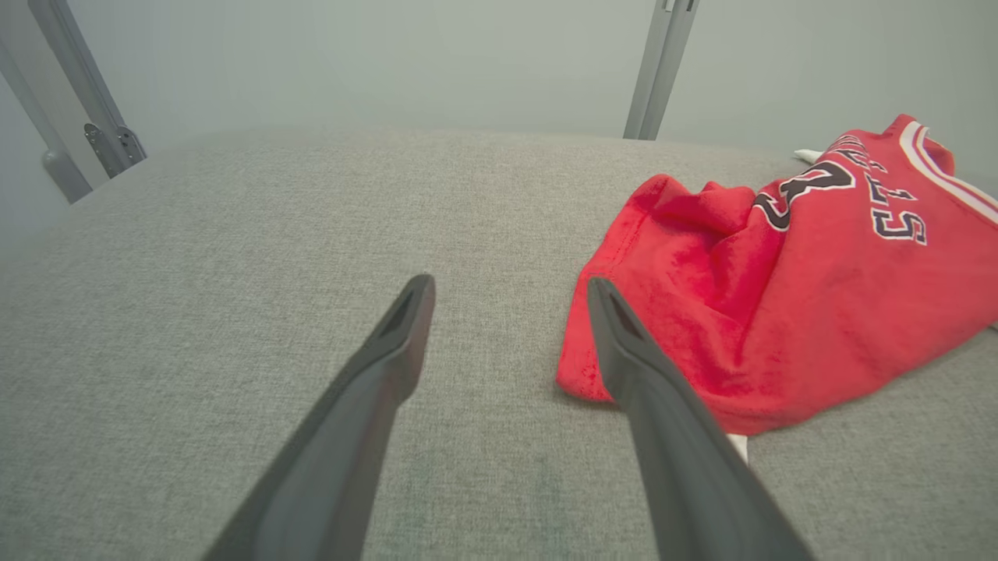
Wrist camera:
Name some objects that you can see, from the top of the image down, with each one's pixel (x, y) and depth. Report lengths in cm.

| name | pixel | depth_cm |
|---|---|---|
| metal pole | [670, 26] | 62.1 |
| red sports jersey | [791, 301] | 17.6 |

